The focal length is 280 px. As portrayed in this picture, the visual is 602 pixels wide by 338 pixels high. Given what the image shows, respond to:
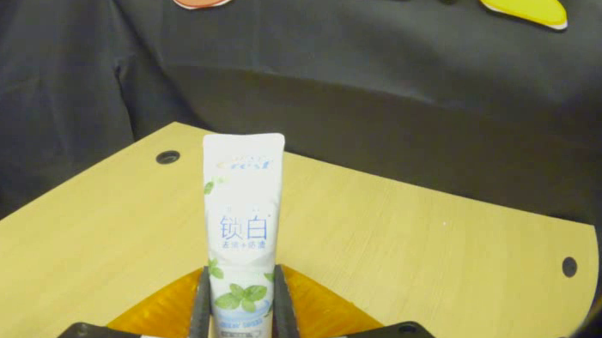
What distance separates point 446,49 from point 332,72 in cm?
19.7

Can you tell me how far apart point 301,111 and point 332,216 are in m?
0.226

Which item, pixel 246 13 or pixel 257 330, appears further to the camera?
pixel 246 13

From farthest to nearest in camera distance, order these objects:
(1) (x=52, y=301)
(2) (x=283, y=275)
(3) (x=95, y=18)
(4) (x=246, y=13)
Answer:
1. (3) (x=95, y=18)
2. (4) (x=246, y=13)
3. (1) (x=52, y=301)
4. (2) (x=283, y=275)

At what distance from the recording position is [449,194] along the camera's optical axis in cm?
44.6

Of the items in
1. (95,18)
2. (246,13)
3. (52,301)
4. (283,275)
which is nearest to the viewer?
(283,275)

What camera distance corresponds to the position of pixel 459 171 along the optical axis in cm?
42.1

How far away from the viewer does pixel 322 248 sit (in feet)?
1.189

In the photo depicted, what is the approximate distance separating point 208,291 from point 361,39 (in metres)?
0.425

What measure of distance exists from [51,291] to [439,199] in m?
0.627

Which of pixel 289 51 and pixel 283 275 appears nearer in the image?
pixel 283 275

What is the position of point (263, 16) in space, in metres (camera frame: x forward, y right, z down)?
(0.431, -0.057, -0.315)

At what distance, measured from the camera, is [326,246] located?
1.194 ft

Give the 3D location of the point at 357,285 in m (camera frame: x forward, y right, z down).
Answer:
(0.311, 0.076, 0.162)

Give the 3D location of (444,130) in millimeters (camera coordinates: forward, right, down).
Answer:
(399, 234, -63)

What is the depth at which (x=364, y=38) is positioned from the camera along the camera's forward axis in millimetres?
382

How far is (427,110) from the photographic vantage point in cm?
39.6

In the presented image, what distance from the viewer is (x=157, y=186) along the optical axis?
0.457 metres

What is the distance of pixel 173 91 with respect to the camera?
0.633 m

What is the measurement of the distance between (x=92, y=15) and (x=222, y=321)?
3.028 feet

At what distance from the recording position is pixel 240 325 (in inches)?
4.55

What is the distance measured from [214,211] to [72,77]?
820 mm

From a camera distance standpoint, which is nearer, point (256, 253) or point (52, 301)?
point (256, 253)
